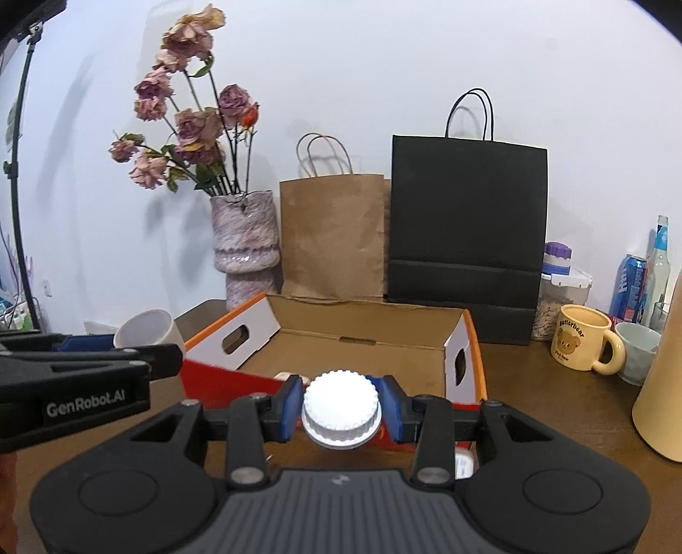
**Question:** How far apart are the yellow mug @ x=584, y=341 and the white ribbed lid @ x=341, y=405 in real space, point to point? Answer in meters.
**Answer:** 0.430

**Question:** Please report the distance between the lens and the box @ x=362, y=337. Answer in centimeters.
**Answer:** 50.2

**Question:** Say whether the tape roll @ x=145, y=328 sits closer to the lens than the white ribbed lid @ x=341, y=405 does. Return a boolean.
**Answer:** false

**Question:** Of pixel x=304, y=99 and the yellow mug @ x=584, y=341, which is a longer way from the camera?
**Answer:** pixel x=304, y=99

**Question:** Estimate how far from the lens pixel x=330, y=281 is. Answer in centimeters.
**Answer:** 57.4

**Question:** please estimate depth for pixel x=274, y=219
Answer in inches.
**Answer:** 23.2

